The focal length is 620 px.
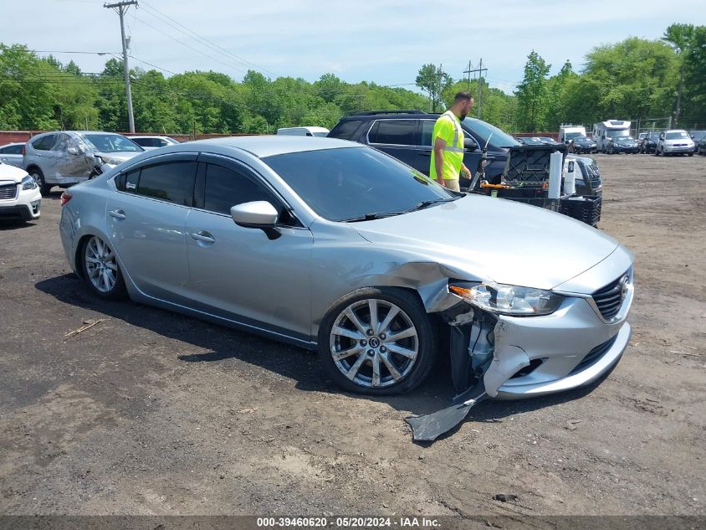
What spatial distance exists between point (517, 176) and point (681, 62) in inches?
3163

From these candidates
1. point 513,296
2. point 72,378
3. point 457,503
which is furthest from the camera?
point 72,378

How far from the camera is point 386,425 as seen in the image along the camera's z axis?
354 centimetres

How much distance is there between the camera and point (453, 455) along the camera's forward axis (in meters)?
3.21

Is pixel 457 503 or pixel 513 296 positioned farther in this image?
pixel 513 296

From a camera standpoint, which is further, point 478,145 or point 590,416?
point 478,145

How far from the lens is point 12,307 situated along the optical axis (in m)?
5.98

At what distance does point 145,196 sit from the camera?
5.38 m

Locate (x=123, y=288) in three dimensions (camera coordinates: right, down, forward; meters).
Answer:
(-2.12, 0.22, 5.75)

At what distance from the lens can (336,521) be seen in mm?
2713

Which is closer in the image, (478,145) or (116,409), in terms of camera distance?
(116,409)

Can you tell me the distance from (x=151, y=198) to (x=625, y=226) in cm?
823

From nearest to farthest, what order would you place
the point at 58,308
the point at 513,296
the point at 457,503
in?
the point at 457,503, the point at 513,296, the point at 58,308

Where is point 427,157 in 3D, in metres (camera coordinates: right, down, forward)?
(1.26, -1.80, 10.50)

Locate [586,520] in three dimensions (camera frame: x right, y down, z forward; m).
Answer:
(1.00, 1.09, 2.66)

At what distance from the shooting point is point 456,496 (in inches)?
113

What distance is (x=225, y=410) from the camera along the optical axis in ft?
12.4

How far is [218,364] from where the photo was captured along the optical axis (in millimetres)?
4460

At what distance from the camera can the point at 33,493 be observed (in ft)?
9.74

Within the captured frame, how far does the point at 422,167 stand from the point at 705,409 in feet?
24.4

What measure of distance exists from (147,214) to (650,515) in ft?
13.8

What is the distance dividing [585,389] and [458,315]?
101 cm

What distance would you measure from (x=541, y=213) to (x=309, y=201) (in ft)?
5.84
